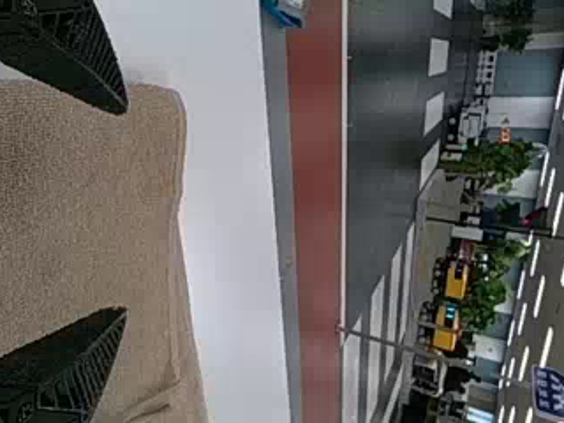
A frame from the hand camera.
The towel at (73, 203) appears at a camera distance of 25 centimetres.
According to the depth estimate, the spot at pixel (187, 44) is 34 centimetres from the camera.
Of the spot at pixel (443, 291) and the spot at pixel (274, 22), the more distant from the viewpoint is the spot at pixel (443, 291).
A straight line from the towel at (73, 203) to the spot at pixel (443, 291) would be 905 centimetres long.
